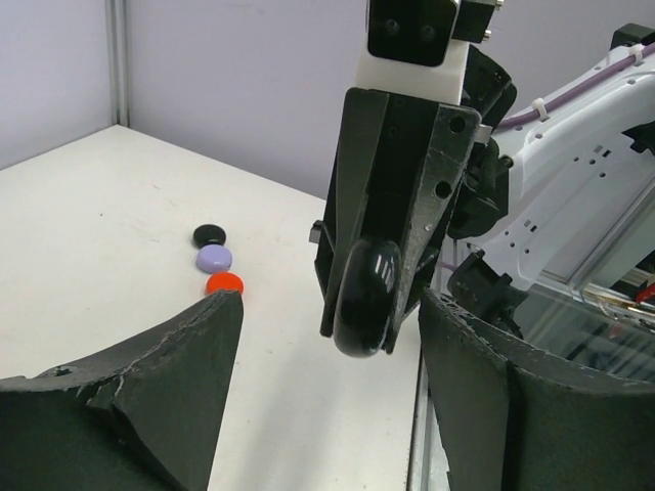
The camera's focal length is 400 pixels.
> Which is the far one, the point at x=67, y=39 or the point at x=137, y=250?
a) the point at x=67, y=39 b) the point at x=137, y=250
a
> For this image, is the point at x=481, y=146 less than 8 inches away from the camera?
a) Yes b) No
b
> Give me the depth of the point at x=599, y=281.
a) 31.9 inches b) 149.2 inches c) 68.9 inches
a
